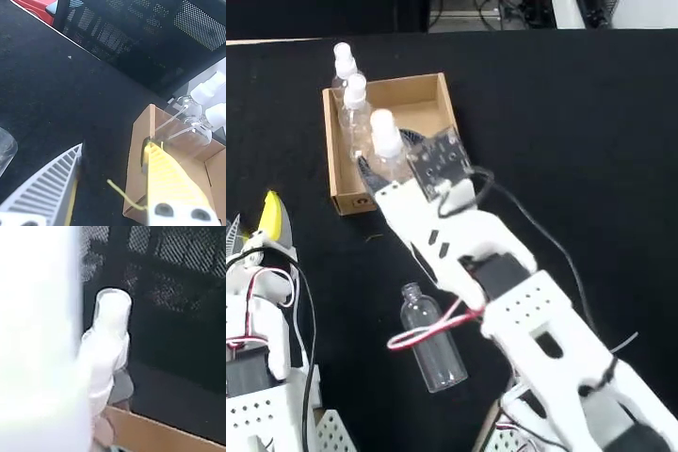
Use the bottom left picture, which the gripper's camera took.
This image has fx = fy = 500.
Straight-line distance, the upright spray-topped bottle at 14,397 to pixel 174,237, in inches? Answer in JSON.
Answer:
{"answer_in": 21.7}
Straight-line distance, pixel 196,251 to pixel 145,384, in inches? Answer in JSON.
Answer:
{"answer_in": 9.5}
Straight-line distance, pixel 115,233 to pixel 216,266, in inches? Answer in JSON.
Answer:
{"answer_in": 4.9}
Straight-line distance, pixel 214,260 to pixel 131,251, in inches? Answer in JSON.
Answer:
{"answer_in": 3.8}
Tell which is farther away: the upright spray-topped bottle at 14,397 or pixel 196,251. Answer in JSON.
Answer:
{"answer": "pixel 196,251"}
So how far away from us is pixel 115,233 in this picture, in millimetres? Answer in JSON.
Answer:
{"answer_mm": 628}
